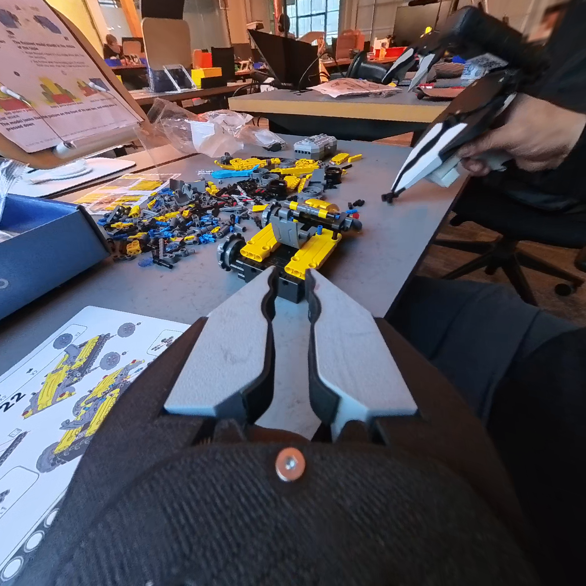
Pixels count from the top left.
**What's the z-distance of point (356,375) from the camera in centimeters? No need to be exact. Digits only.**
7

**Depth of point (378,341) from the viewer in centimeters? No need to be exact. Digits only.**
8

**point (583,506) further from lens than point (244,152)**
Nope.

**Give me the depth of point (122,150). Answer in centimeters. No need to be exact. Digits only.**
82

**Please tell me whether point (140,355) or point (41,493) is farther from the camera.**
point (140,355)

